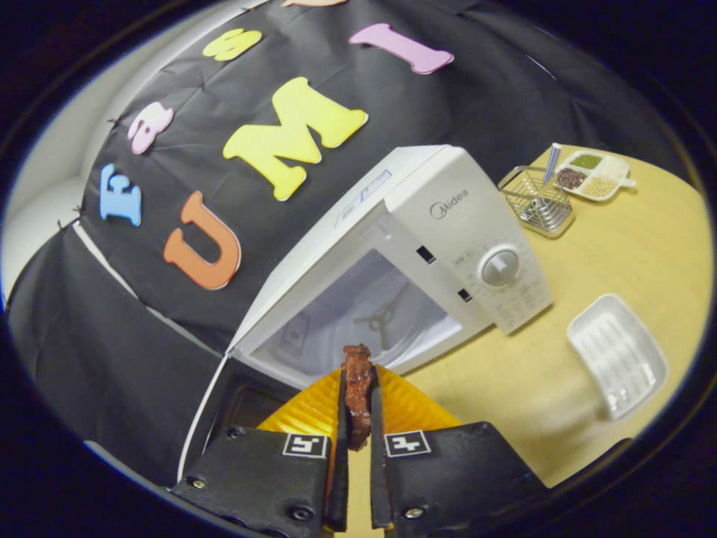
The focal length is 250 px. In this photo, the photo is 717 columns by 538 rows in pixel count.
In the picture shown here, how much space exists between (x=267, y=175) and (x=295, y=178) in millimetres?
85

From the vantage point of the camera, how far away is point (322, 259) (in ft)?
0.725

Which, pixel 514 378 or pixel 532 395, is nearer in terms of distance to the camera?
pixel 532 395

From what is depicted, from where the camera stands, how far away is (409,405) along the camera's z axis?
0.287ft

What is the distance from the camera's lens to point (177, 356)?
57.2cm

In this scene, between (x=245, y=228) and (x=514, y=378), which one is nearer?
(x=514, y=378)

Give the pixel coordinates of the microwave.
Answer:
[390,276]

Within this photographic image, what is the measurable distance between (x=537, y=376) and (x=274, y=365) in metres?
0.359

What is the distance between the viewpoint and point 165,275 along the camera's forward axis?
706 mm

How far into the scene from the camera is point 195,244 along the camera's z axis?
0.665 metres

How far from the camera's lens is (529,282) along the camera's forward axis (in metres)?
0.191

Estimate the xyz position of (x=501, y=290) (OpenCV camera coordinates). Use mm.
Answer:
(138, 22, 200)

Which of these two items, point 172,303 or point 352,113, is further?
point 172,303

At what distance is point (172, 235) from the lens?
644 mm

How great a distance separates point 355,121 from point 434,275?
0.536 meters

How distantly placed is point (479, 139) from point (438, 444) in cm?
71.5

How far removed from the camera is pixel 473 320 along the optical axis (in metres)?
0.278

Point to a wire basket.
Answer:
[536,198]

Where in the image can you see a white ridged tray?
(618, 355)

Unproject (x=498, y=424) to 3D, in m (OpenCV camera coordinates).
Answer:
(0.162, 0.197, 0.179)

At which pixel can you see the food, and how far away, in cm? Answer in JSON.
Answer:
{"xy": [358, 388], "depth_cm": 10.4}
